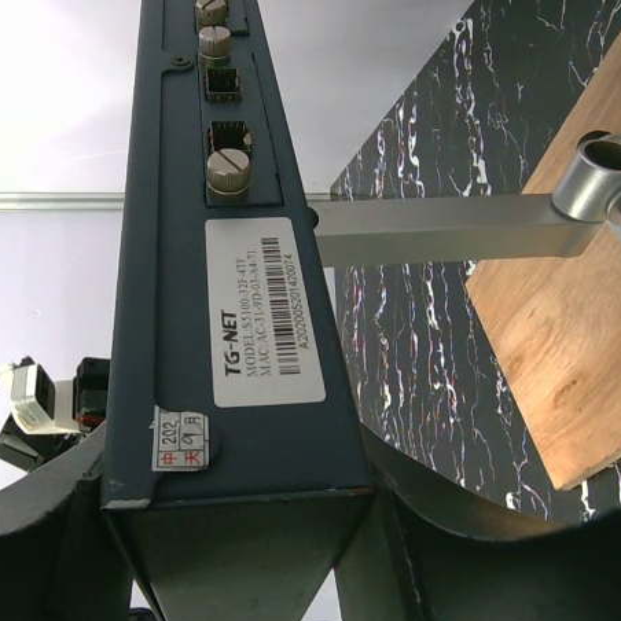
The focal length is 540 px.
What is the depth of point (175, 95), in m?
0.15
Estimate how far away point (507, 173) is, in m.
0.50
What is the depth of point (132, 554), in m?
0.10
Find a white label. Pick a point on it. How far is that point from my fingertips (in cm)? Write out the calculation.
Where the fingertips would meet: pixel (235, 406), depth ≈ 14.9 cm
White label: pixel (265, 353), depth ≈ 10.1 cm
Ahead = object depth − fingertip depth = 10.1 − 14.9 = -4.8 cm
Right of the fingertips ≈ 0.6 cm
Down from the fingertips ≈ -1.6 cm
Distance = √(ahead² + right² + down²) = √((-4.8)² + 0.6² + (-1.6)²) = 5.1 cm
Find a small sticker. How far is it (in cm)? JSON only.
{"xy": [179, 432], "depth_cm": 9.0}
